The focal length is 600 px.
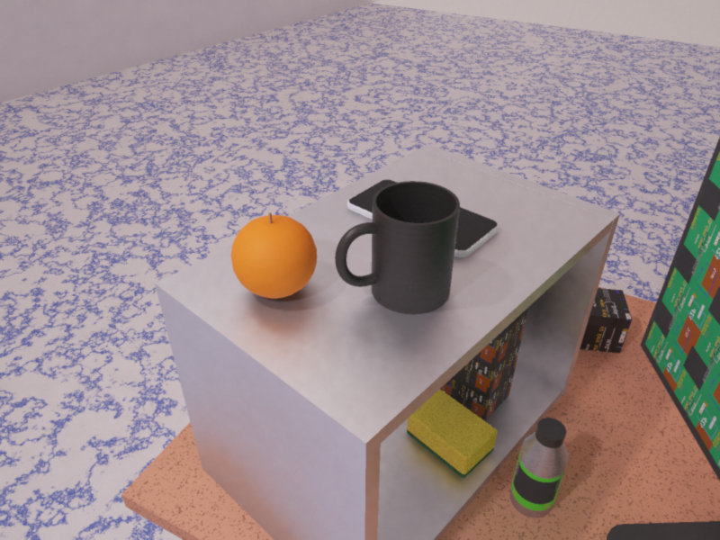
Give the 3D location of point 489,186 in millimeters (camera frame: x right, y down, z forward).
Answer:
(156, -101, 728)

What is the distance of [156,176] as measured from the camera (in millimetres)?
2685

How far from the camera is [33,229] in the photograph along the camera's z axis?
2332mm

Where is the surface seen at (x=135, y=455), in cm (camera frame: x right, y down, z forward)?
(-55.9, 46.3, 149.8)

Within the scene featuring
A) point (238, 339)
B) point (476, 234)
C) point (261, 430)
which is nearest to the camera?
point (238, 339)

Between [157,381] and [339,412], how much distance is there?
1.385 meters

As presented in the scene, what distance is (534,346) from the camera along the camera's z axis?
834mm

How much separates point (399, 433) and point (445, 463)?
7.2cm

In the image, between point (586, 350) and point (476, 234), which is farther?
point (586, 350)

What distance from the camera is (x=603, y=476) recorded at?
2.422 ft

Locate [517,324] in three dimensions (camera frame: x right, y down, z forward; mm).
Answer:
(188, 65, 721)

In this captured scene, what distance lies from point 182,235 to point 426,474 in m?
1.795

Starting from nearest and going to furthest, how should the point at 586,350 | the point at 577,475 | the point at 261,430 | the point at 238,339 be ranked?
the point at 238,339 < the point at 261,430 < the point at 577,475 < the point at 586,350

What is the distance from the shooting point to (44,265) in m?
2.146

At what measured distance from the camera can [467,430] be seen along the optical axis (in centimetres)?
72.6

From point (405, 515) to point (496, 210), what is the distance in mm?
360

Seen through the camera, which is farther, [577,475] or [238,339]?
[577,475]

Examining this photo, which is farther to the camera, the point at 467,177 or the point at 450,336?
the point at 467,177

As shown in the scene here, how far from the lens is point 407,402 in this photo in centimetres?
45.6

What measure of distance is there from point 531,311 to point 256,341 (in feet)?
1.436

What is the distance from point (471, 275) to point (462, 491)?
28.0 centimetres

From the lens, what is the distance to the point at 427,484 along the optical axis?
71.0 cm

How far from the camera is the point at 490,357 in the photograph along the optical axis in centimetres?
71.9
